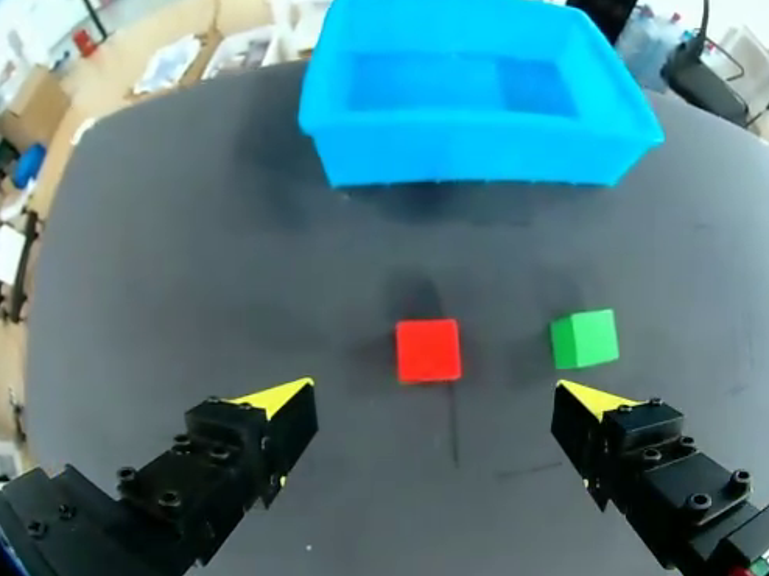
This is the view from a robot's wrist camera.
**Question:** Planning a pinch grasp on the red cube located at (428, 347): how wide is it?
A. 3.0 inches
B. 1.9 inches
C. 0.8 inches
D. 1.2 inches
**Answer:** D. 1.2 inches

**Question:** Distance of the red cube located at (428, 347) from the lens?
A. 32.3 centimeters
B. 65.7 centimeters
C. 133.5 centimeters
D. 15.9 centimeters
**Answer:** D. 15.9 centimeters

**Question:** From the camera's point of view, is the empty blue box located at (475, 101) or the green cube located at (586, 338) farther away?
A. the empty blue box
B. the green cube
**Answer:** A. the empty blue box

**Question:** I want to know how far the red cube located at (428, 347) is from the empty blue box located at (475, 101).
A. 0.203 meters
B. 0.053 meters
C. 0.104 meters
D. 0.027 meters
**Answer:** A. 0.203 meters

